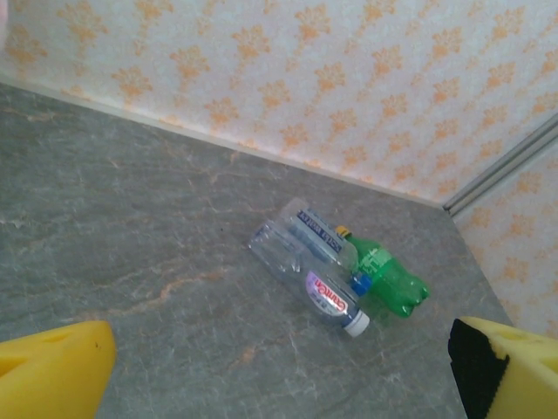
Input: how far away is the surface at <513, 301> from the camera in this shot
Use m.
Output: around 0.716 metres
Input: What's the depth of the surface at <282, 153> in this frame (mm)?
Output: around 665 millimetres
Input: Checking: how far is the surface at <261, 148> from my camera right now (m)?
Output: around 0.645 metres
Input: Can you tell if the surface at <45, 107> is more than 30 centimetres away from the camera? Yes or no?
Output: yes
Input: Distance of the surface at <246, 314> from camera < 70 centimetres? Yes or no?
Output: yes
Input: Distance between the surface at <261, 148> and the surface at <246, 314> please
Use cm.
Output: around 34.0 centimetres
